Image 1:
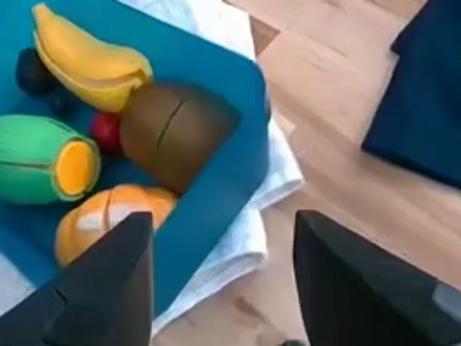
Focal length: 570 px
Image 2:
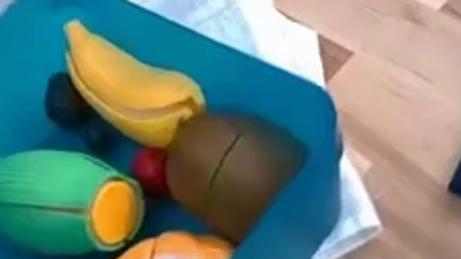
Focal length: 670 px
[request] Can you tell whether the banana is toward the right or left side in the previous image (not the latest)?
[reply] left
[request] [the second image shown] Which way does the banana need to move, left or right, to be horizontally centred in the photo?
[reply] right
